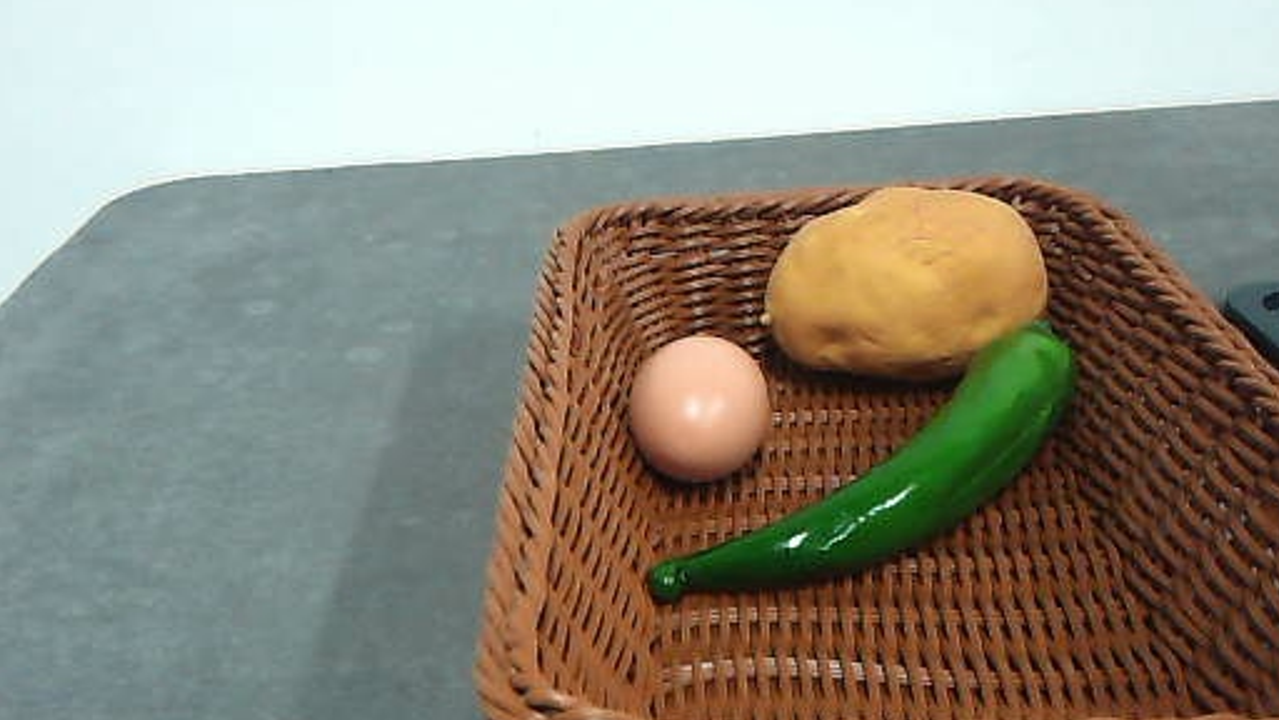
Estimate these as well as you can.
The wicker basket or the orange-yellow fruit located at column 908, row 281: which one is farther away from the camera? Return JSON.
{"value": "orange-yellow fruit"}

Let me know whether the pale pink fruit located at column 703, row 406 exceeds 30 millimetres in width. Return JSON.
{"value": true}

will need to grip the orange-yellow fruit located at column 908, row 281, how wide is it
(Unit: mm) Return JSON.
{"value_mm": 64}

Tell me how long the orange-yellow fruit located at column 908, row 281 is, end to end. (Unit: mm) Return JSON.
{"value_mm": 91}

